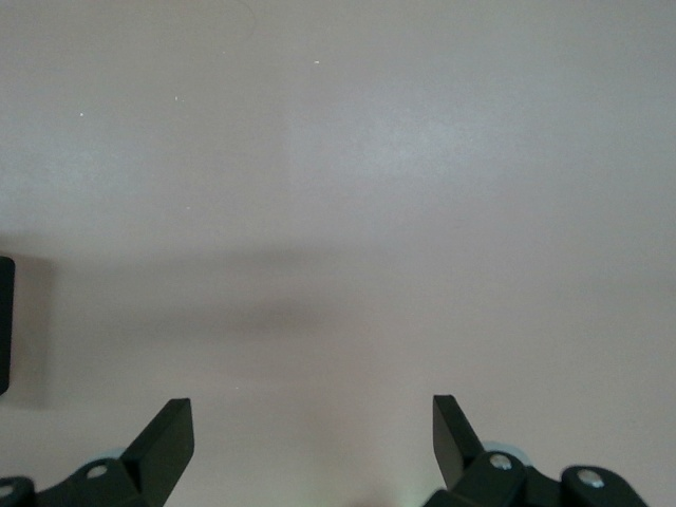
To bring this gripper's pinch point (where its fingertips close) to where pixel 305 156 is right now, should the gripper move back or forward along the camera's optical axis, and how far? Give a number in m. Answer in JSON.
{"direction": "forward", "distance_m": 0.427}

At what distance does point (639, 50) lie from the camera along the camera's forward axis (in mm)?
563

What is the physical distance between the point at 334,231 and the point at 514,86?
329 millimetres

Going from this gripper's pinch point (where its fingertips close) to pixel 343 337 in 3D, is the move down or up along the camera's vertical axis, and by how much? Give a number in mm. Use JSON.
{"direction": "down", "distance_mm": 68}

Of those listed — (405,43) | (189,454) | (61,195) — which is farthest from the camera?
(61,195)

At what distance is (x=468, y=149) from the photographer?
23.13 inches

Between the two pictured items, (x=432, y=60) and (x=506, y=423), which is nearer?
(x=432, y=60)

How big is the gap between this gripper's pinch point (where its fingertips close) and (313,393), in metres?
0.52

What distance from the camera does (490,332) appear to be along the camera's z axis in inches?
24.92

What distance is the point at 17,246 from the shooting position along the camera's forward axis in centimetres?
61.6

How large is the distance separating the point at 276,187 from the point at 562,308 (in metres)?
0.47

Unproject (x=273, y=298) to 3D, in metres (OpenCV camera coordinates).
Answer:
(-0.104, 0.066, 0.627)

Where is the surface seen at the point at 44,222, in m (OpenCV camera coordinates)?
(-0.445, -0.049, 0.610)

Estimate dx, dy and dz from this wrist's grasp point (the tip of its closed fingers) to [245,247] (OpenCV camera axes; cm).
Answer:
(-13.2, -7.1, 45.0)

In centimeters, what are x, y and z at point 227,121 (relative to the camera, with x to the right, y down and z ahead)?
(-16.2, -19.1, 58.4)

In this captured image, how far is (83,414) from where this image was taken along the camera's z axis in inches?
26.09

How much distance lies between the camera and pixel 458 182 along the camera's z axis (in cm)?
59.5

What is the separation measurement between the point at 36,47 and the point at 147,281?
14.19 inches

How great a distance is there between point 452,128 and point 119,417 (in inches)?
27.24

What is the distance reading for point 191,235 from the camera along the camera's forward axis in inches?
24.09

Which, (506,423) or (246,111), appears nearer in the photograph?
(246,111)

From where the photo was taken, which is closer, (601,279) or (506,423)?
(601,279)

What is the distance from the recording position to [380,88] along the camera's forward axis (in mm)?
574

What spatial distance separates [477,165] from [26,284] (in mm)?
707

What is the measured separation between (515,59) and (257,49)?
362 mm

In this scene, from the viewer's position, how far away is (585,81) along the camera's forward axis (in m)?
0.57

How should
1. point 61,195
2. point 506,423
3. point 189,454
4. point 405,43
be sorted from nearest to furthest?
point 189,454 < point 405,43 < point 61,195 < point 506,423
